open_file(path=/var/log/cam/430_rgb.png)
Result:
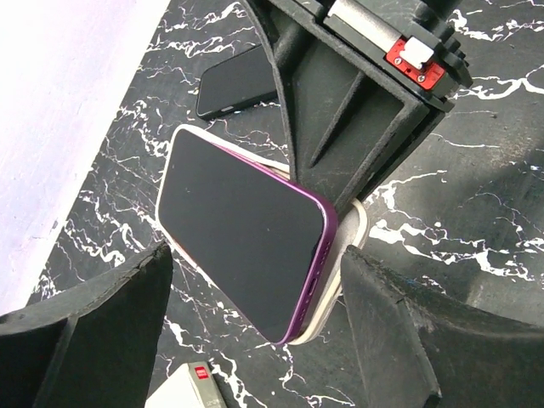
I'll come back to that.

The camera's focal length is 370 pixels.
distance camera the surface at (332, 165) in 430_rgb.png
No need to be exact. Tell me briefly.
I'd estimate 16 cm.
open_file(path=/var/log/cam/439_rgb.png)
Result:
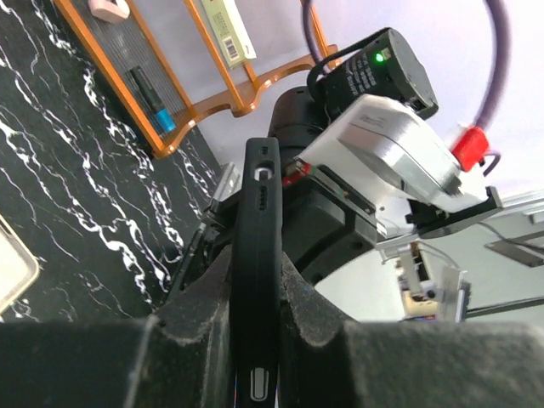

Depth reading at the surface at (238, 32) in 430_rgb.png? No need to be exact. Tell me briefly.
Close to 49 cm.
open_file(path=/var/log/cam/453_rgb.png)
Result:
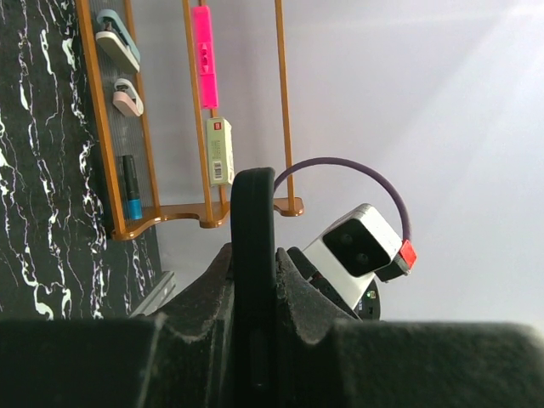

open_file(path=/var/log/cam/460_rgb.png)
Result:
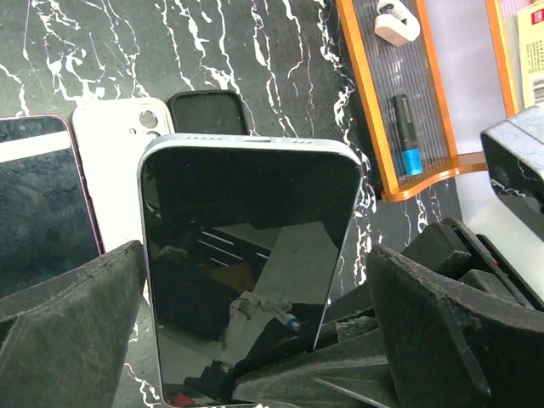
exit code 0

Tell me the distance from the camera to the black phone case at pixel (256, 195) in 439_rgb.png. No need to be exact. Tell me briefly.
Estimated at 11 cm.
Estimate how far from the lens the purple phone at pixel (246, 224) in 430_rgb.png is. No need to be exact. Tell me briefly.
The depth is 18 cm.
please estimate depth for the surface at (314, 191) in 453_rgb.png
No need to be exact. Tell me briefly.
Roughly 79 cm from the viewpoint.
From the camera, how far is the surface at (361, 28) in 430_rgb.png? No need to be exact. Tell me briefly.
About 13 cm.
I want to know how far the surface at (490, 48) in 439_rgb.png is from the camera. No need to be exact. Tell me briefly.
That's 66 cm.
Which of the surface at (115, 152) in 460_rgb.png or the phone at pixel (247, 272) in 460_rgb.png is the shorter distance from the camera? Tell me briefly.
The phone at pixel (247, 272) in 460_rgb.png is nearer the lens.
